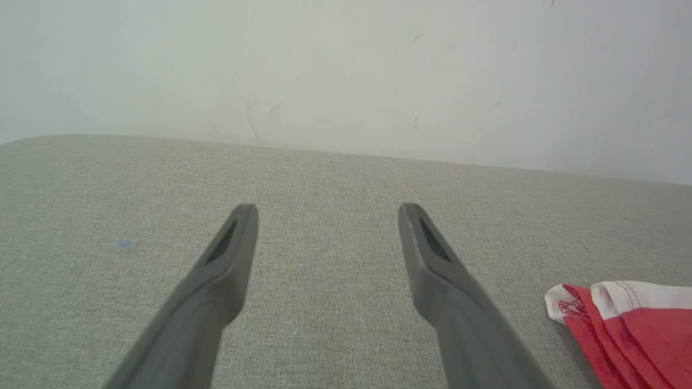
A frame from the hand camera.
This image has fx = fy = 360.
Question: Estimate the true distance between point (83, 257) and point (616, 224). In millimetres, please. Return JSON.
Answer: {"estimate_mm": 475}

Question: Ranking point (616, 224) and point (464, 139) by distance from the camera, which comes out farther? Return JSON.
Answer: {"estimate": "point (464, 139)"}

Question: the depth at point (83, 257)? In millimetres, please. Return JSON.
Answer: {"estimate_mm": 245}

